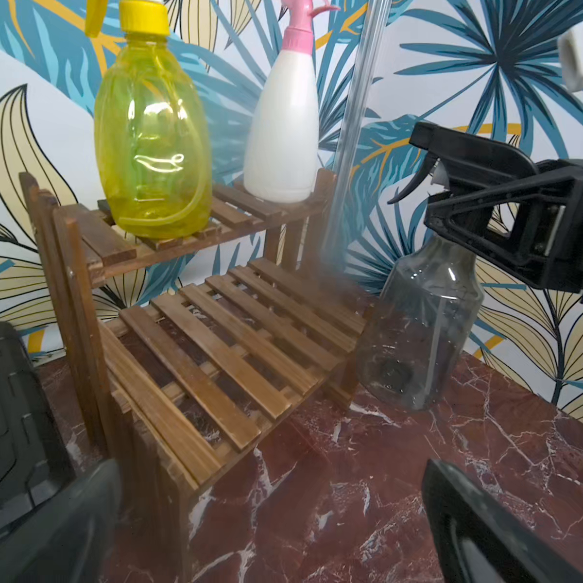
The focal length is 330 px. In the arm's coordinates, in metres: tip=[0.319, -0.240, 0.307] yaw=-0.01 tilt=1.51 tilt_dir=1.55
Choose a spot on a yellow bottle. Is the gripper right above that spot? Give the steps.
Yellow bottle: pixel (152, 134)
Spot straight below the gripper: below the image
Error right in the image ≈ -0.086 m
Error up in the image ≈ 0.179 m
Image right, in the arm's axes = (cos(yaw), sin(yaw)) = (cos(-0.01), sin(-0.01)) = (1.000, -0.010)
Image up, in the arm's axes = (-sin(yaw), cos(yaw)) = (0.010, 1.000)
Move = error right × image right + error up × image up = -0.086 × (1.000, -0.010) + 0.179 × (0.010, 1.000) = (-0.084, 0.180) m
Target = tip + move = (0.319, -0.240) + (-0.084, 0.180) = (0.235, -0.060) m
Length of the move = √((-0.084)² + 0.180²) = 0.199 m
Lined up (within 0.02 m)? 0.199 ≥ 0.02, so no
